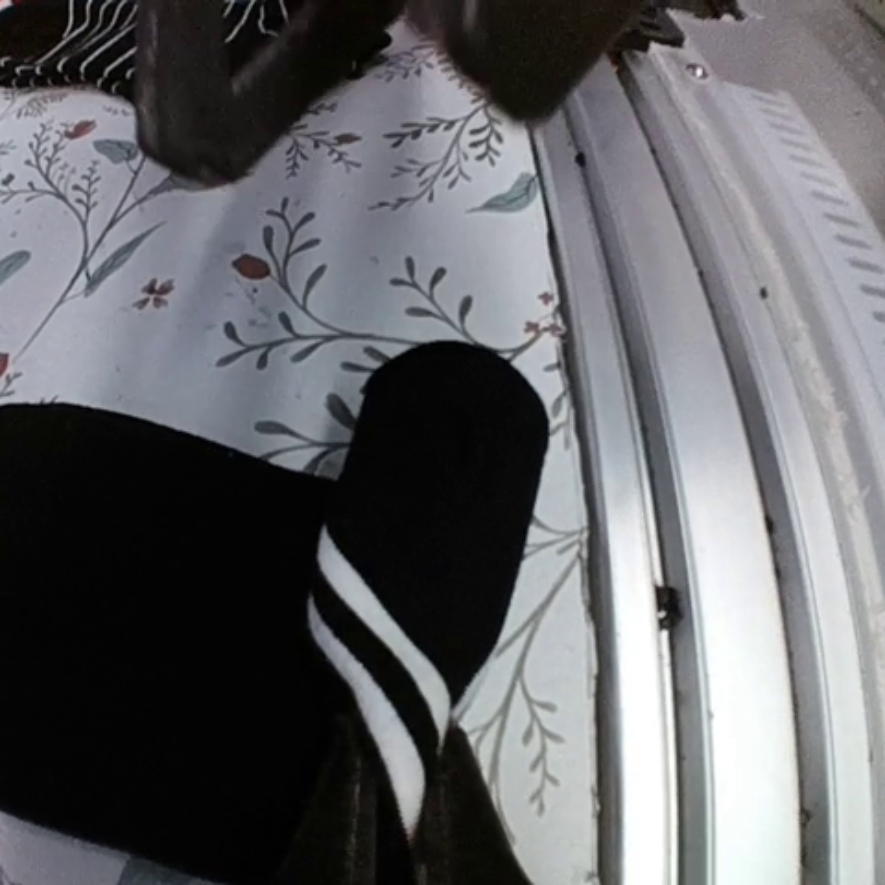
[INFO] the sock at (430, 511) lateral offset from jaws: 0.4cm to the right.
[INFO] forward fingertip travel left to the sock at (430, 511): 1.7cm.
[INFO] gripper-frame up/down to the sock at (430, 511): 3.7cm up.
